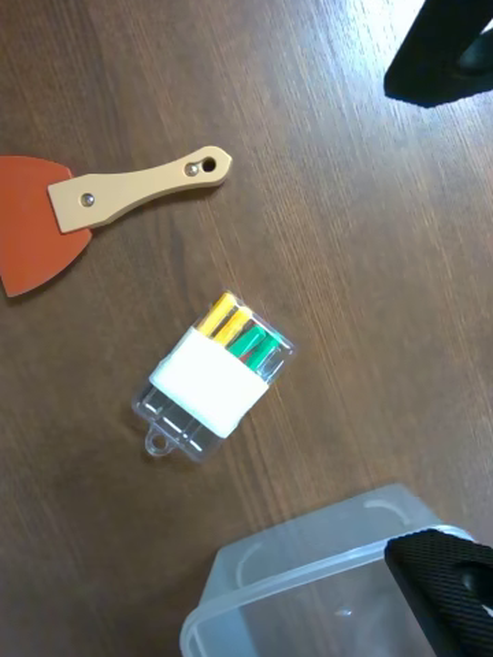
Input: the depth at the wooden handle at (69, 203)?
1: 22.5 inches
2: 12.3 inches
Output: 2
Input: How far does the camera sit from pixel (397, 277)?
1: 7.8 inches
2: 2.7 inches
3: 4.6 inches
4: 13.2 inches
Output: 4
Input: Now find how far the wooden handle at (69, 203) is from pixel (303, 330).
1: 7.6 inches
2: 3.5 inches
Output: 1
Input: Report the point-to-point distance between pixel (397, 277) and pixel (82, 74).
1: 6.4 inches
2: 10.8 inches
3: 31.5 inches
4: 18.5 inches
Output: 2
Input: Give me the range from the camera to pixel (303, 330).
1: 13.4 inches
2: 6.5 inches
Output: 1
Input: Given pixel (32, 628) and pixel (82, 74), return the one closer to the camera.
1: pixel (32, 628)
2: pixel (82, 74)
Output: 2
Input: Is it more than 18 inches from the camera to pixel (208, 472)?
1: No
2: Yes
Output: 1
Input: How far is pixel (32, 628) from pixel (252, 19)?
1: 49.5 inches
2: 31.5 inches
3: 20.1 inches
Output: 3
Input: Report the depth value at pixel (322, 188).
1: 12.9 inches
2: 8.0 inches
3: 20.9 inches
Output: 1
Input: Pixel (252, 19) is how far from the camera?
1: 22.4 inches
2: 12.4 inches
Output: 2
